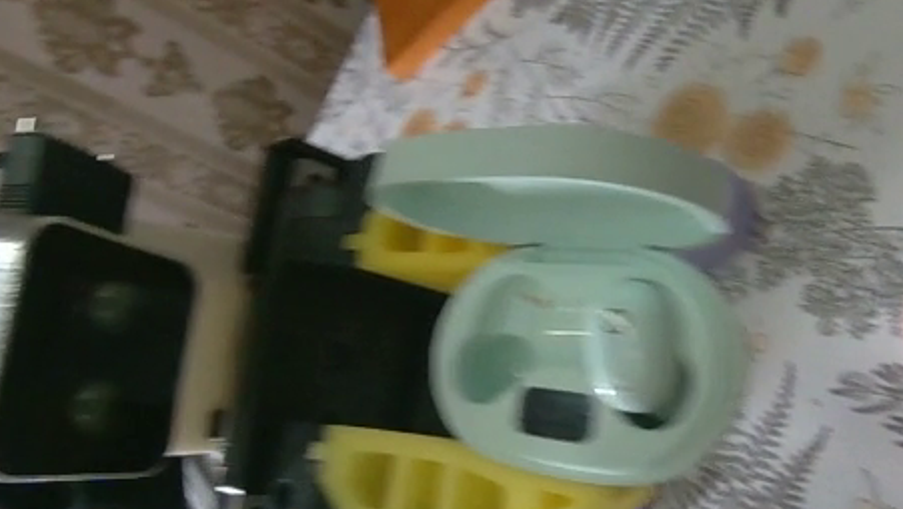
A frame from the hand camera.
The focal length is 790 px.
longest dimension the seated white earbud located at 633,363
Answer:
~2.1cm
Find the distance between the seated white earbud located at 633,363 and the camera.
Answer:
~12.2cm
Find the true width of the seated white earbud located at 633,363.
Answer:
~1.4cm
